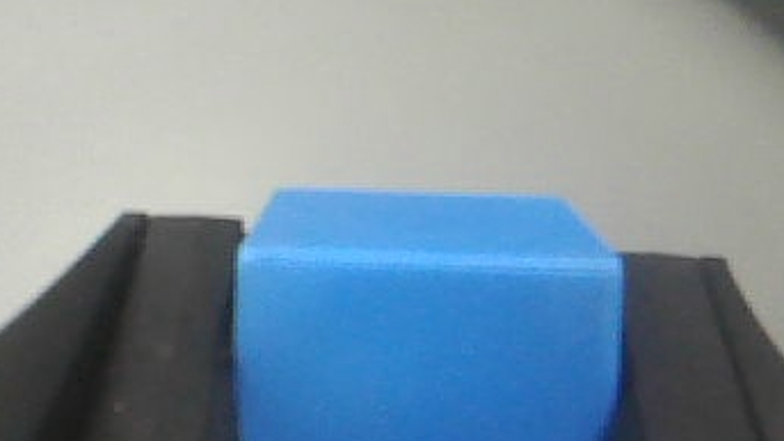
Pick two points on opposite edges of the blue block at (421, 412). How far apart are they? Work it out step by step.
Actual size: about 3.6 cm
Edge pixels: (240, 409), (613, 416)
Size in the image = sqrt((613 - 240)^2 + (416 - 409)^2) = 373 px
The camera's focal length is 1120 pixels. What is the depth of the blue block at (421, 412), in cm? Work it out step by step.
Depth = focal length * actual size / size in the image = 1120 * 3.6 / 373 = 10.8 cm
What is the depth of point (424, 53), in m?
1.468
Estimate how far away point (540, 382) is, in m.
0.110
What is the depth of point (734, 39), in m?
1.528
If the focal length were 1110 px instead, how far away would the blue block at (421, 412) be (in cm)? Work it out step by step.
Depth = focal length * actual size / size in the image = 1110 * 3.6 / 373 = 10.7 cm
